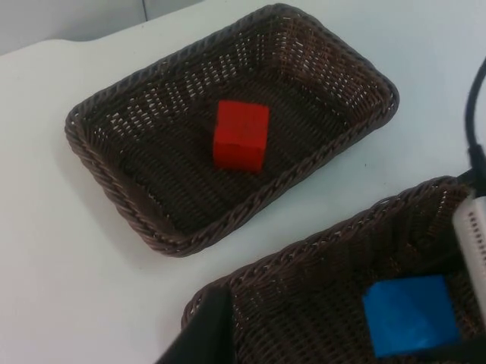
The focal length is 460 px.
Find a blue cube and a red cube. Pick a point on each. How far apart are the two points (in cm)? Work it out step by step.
Blue cube: at (410, 314), depth ≈ 35.4 cm
Red cube: at (241, 136), depth ≈ 43.3 cm
Offset in the image plane ≈ 19.3 cm
Depth offset = 43.3 - 35.4 = 7.9 cm
Total distance = sqrt(offset in the image plane^2 + depth offset^2) = sqrt(19.3^2 + 7.9^2) = 20.9 cm
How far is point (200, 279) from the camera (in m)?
0.433
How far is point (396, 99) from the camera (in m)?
0.463
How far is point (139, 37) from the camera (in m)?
0.588
